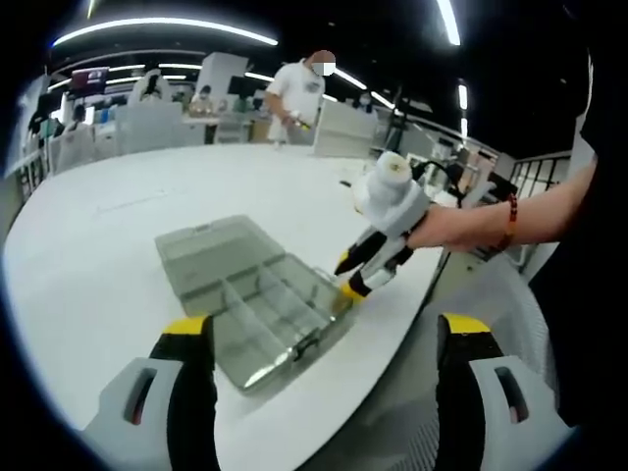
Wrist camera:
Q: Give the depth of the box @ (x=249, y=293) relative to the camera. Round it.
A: 25 cm
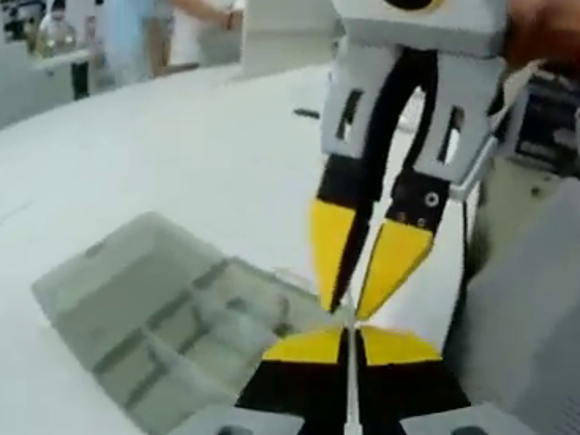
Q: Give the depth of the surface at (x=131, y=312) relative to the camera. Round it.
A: 25 cm
